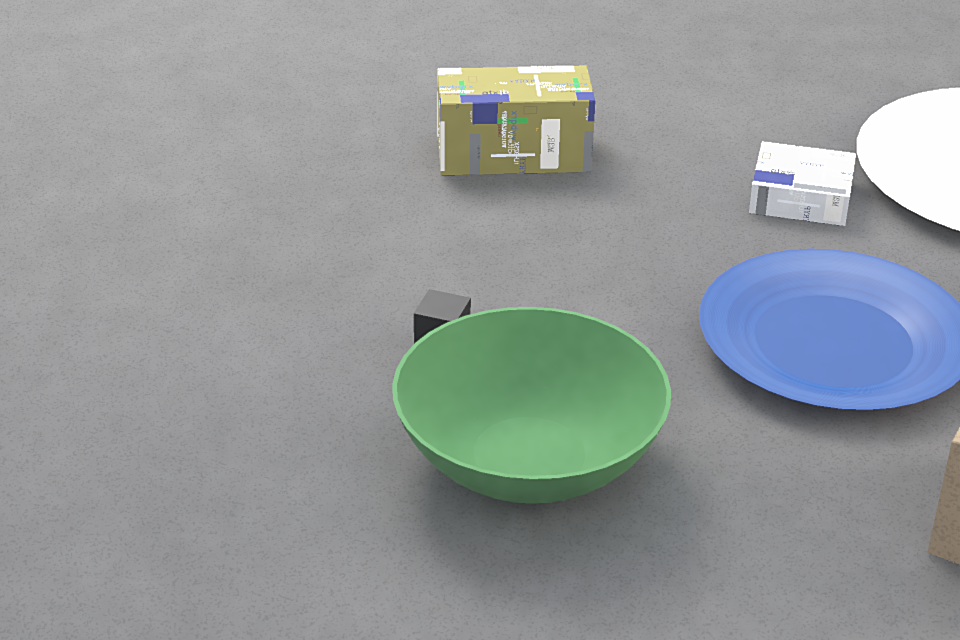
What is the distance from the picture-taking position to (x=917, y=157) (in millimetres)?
1490

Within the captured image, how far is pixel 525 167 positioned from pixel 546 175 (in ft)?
0.064

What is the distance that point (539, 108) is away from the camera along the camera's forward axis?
143.5cm

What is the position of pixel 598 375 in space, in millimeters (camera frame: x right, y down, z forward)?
(83, 39, 1196)

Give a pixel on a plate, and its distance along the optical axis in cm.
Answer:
(834, 328), 128.5 cm

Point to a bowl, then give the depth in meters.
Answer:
[531,402], 1.205 meters

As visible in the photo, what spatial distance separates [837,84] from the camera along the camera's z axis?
1609 millimetres

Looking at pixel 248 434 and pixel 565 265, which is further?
pixel 565 265

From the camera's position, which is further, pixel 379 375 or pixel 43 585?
pixel 379 375

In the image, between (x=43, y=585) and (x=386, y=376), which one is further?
(x=386, y=376)

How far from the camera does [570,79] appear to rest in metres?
1.464

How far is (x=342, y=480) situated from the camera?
1.146m

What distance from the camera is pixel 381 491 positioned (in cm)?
113.8

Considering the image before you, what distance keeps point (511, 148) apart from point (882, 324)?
13.97 inches

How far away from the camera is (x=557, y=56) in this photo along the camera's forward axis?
5.416ft

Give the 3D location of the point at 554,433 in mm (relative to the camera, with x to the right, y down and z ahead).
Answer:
(51, 78, 1182)

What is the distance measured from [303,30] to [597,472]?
77.1 centimetres

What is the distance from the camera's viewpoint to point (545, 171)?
147.1cm

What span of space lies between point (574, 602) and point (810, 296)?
14.96 inches
